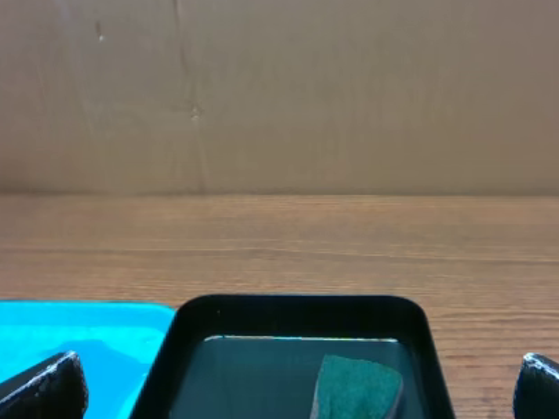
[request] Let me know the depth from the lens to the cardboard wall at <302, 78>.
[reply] 22.2 inches
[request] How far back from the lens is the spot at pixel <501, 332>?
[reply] 14.3 inches
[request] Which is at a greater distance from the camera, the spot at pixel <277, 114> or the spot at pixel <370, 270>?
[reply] the spot at pixel <277, 114>
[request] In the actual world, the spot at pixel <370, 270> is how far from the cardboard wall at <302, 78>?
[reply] 10.2 inches
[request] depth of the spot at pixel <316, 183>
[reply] 24.9 inches
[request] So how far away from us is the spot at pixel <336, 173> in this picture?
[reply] 24.5 inches
